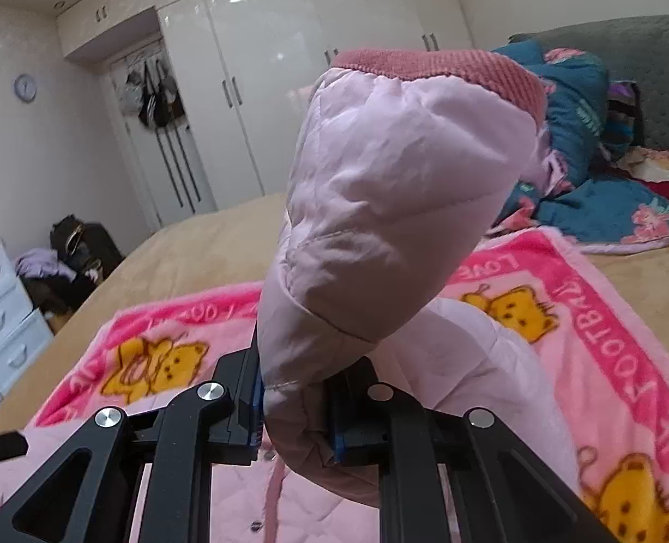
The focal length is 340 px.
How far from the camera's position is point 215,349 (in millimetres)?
577

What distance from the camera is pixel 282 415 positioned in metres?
0.079

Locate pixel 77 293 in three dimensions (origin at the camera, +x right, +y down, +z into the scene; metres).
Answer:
(-1.356, 0.148, 1.396)

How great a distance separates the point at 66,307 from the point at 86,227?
78.0cm

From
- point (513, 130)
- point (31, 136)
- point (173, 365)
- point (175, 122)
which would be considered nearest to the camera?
point (513, 130)

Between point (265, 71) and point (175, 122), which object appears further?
point (175, 122)

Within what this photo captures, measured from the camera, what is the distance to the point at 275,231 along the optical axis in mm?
1118

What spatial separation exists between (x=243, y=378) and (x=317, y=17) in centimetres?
268.5

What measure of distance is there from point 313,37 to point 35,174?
2.305 m

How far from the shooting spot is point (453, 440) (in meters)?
0.068

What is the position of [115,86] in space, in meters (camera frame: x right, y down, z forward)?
(-2.153, -1.843, 2.434)

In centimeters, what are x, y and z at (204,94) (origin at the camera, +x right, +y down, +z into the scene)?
(-96.9, -134.6, 214.7)

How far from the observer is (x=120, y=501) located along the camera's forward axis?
0.045 meters

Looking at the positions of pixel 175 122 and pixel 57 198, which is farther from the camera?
pixel 175 122

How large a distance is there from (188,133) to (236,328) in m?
2.868

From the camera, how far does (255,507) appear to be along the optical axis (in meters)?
0.277

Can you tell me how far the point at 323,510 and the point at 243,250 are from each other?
0.871 meters

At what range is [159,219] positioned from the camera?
10.383 feet

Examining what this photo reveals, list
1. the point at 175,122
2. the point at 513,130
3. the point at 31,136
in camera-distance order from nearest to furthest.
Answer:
the point at 513,130, the point at 31,136, the point at 175,122

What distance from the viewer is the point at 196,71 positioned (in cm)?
205.0

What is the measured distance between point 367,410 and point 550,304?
51.6 centimetres

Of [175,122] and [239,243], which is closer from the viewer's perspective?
[239,243]

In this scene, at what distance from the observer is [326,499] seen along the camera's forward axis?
27.8cm
